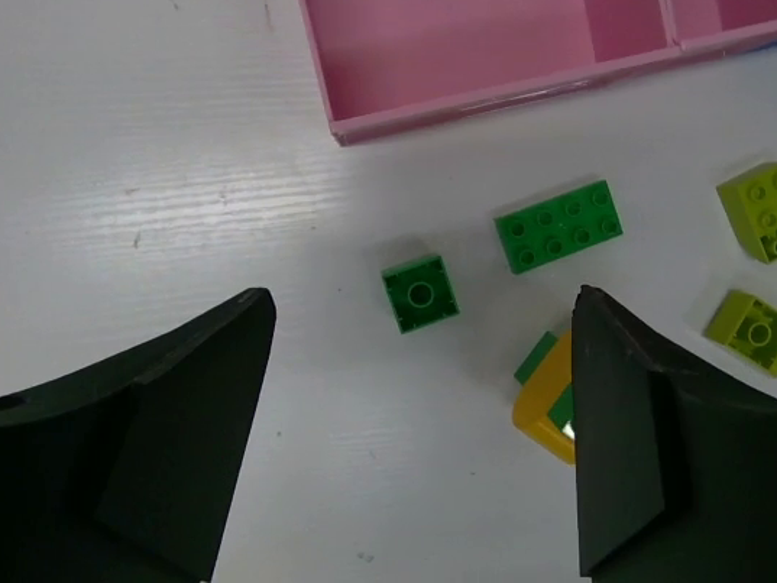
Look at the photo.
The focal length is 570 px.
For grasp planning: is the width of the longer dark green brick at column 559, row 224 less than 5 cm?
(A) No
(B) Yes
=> B
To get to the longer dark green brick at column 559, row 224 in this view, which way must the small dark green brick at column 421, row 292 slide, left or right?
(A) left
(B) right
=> B
